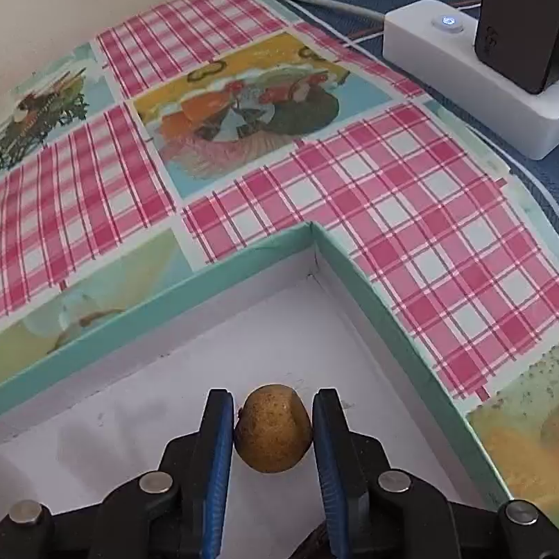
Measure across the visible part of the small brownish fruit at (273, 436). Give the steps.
Actual size ≈ 2.6 cm
Opposite edges: (273, 383), (273, 473)
Size in pixels = 473 - 383 = 90 px
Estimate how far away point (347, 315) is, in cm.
14.8
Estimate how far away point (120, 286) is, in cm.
17.0
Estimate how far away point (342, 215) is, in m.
0.167
